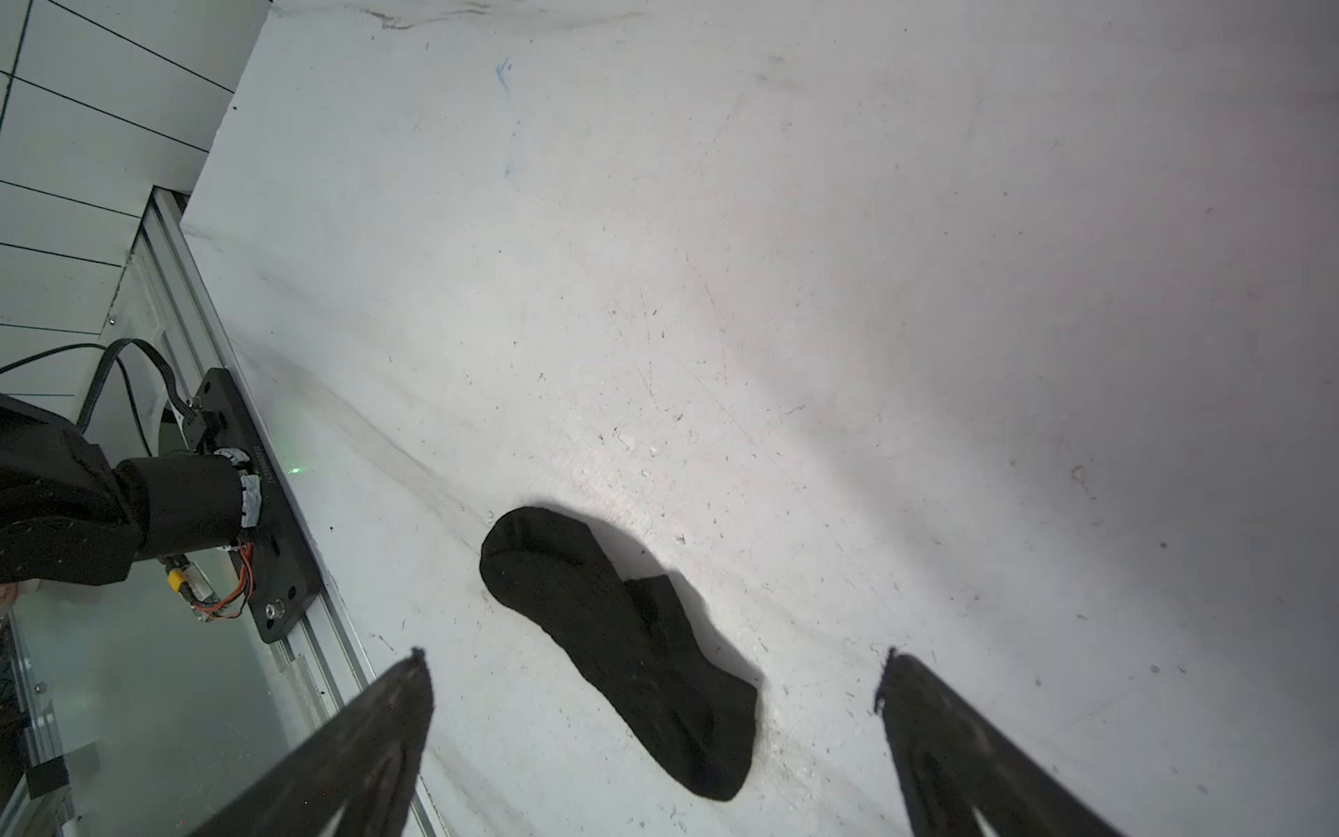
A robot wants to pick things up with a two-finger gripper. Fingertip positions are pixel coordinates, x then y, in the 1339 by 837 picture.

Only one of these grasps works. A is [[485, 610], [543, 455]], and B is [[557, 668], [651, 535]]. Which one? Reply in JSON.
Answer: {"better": "B", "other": "slips"}

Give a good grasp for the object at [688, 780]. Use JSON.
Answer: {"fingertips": [[577, 682], [643, 547]]}

